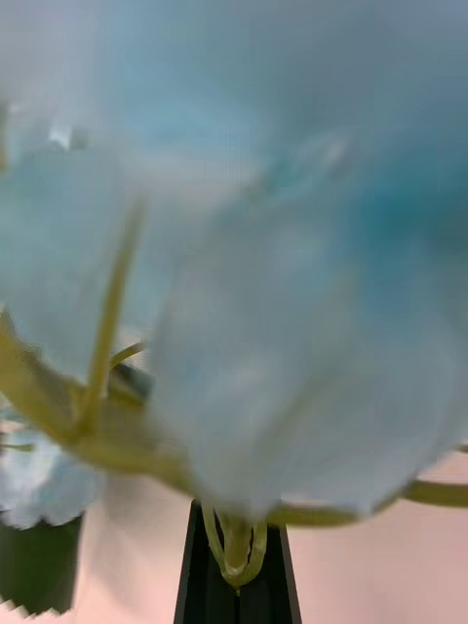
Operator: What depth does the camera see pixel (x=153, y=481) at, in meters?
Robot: About 0.222 meters
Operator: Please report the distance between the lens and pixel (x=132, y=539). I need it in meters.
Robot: About 0.229 meters
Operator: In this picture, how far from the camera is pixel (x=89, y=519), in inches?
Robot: About 9.4 inches
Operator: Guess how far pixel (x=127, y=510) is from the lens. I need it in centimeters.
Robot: About 22.9 centimeters
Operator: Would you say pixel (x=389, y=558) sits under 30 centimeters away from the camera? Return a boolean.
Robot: True
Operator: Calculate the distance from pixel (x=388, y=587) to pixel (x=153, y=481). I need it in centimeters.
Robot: About 13.2 centimeters
